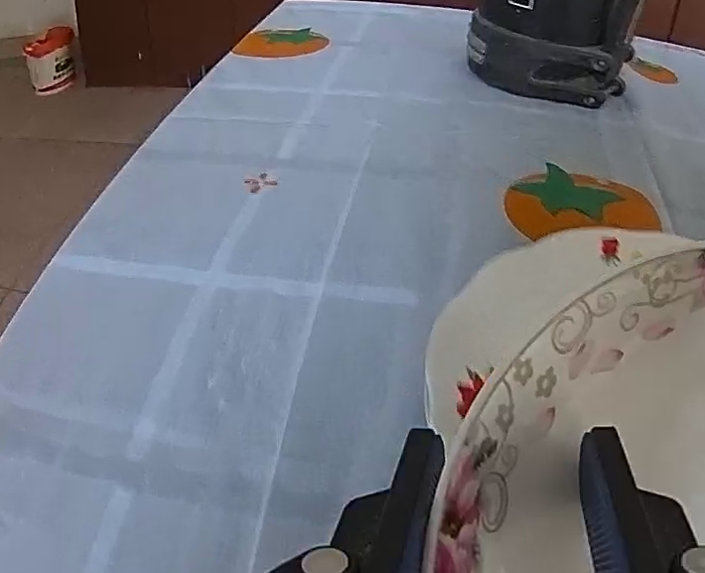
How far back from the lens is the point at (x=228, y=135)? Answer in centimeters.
38.8 centimeters
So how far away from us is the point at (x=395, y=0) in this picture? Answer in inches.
78.9 inches
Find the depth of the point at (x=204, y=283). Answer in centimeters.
28.2 centimeters
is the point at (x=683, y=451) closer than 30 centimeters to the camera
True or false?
true
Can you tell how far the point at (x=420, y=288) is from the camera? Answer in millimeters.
275 millimeters
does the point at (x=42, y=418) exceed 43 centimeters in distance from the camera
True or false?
false
